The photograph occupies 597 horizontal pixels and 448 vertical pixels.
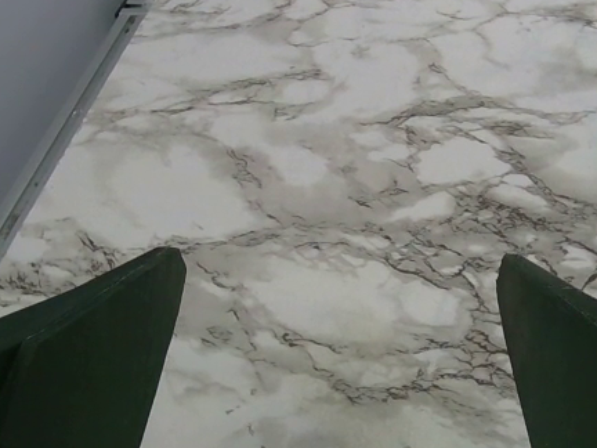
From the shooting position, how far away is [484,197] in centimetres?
31.6

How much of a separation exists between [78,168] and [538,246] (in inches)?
11.61

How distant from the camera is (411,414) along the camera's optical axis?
24.9cm

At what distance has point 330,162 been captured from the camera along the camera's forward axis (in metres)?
0.348

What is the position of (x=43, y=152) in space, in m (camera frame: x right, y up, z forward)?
(-0.182, 0.052, 0.407)

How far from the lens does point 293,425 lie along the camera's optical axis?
254 millimetres

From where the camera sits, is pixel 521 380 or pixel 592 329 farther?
pixel 521 380

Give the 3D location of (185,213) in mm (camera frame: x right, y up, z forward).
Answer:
(-67, 7, 338)

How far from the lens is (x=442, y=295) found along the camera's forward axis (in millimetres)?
282

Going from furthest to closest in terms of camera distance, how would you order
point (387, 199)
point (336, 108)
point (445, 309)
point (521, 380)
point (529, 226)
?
point (336, 108) > point (387, 199) > point (529, 226) > point (445, 309) > point (521, 380)

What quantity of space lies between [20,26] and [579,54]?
1.375ft

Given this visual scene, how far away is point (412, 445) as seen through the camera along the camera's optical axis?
241 mm

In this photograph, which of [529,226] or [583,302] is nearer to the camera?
[583,302]

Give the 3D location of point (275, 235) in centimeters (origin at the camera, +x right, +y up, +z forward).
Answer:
(-1.3, -0.7, 31.9)

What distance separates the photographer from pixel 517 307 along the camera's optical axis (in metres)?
0.125

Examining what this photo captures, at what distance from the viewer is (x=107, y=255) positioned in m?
0.327

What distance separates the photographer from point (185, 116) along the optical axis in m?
0.391

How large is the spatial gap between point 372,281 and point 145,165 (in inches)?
6.82

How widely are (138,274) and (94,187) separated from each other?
10.07 inches

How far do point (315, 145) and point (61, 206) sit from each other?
16.4 centimetres

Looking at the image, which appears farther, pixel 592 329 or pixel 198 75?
pixel 198 75

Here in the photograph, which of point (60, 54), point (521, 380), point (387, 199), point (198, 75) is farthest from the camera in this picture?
point (60, 54)

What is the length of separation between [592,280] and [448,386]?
0.327 feet
